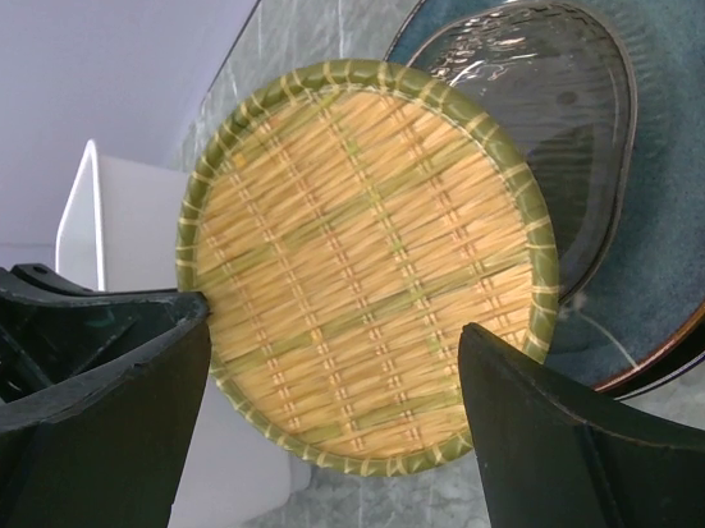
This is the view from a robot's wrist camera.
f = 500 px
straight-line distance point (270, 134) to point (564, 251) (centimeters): 13.7
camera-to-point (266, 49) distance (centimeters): 52.7
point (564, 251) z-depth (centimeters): 21.0
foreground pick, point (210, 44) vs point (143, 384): point (143, 384)
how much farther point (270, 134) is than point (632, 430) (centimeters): 15.5
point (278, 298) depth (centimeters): 24.0
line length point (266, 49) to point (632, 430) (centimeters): 53.6
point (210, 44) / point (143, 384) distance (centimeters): 60.9
